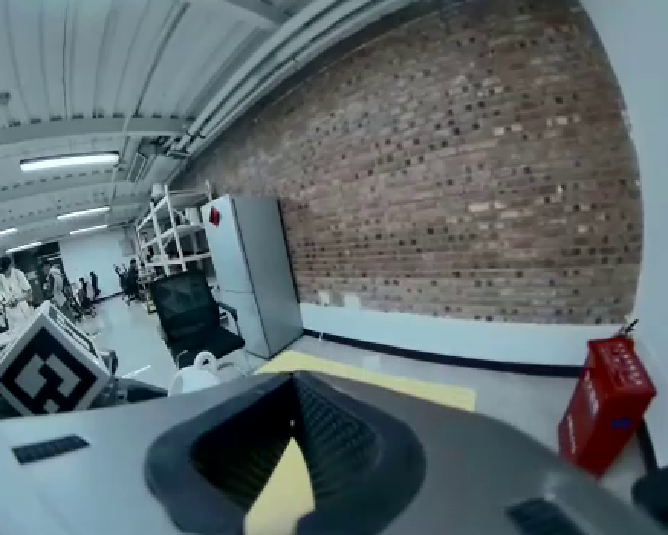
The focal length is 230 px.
Q: whether the surface at (471, 210) is farther from the viewer than the surface at (430, 295)
Format: JSON
A: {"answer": false}
Q: whether the surface at (155, 324) is farther from the viewer than the surface at (382, 350)
Format: JSON
A: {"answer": true}
Q: whether the surface at (425, 262) is farther from the viewer than the surface at (329, 259)
Format: JSON
A: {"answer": false}
Q: Tell me if the surface at (402, 303) is beyond 310 cm from the camera. Format: JSON
A: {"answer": false}
